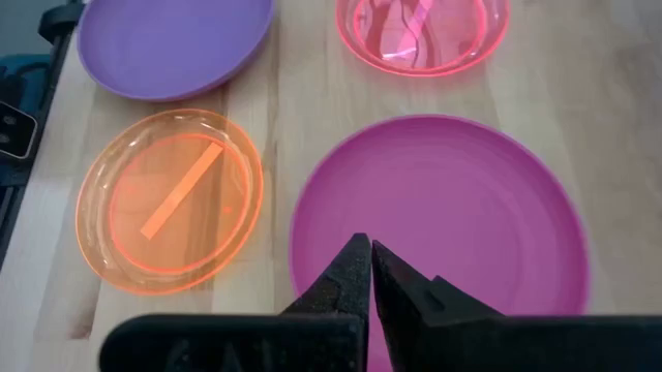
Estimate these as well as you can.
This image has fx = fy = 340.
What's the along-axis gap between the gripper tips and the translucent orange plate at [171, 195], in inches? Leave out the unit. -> 6.5
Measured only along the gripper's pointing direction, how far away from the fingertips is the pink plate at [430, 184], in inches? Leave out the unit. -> 5.8
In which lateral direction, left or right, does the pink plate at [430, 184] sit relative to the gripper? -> right
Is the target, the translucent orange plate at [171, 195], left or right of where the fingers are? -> left
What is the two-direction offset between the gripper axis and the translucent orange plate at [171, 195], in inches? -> 5.8 to the left, then 2.0 down
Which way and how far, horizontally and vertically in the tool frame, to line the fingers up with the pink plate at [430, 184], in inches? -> 2.5 to the right, then 1.3 down
